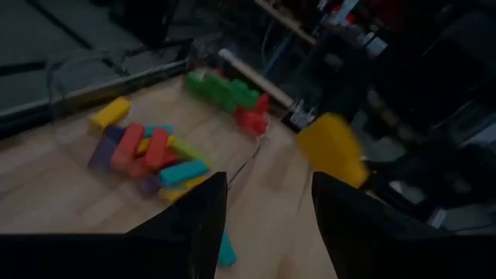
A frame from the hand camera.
(1) How far laterally do the gripper fingers have to travel to be aligned with the blue block at (x=183, y=171), in cm?
Solution: left 10.7 cm
(2) Can you tell how far the red block at (x=125, y=154) is from the camera, in cm?
Solution: 33.4 cm
(3) Please report the left/right offset of the yellow block at (x=329, y=146) from the gripper. Answer in cm.
Solution: right 5.2 cm
(4) Can you confirm the red block at (x=125, y=154) lies to the right of the end effector?
Solution: no
(5) How far ahead of the fingertips, along the approach axis, is the blue block at (x=183, y=171), in cm?
Solution: 23.1 cm
(6) I need the approach-axis distance from the fingertips to the yellow block at (x=329, y=146). Answer in cm.
Solution: 8.7 cm
